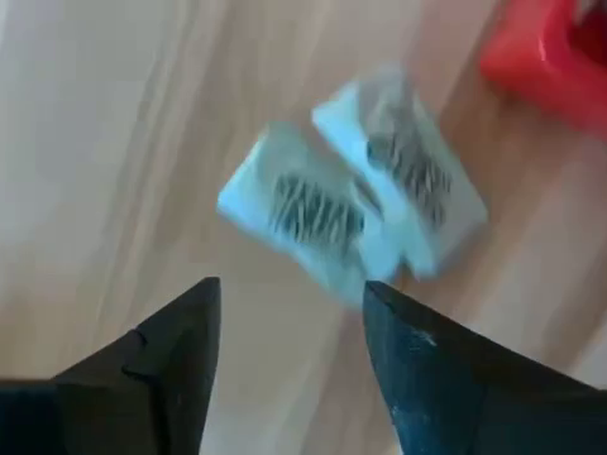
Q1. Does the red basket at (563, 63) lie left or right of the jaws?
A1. right

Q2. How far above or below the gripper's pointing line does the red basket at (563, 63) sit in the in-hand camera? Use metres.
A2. 0.059 up

